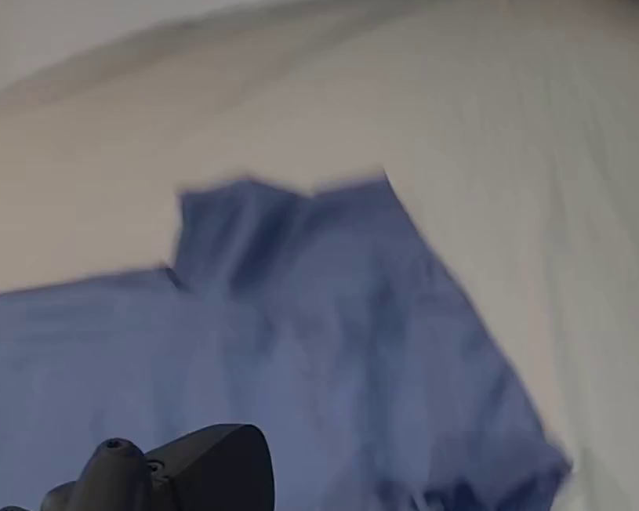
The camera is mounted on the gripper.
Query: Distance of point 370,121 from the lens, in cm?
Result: 50.8 centimeters.
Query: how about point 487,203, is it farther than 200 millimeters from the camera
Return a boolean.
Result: True
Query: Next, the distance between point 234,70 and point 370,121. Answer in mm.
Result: 347 millimeters.
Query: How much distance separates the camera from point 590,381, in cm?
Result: 23.4 centimeters.
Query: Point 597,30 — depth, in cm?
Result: 63.2 centimeters.
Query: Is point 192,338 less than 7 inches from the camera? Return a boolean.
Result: False
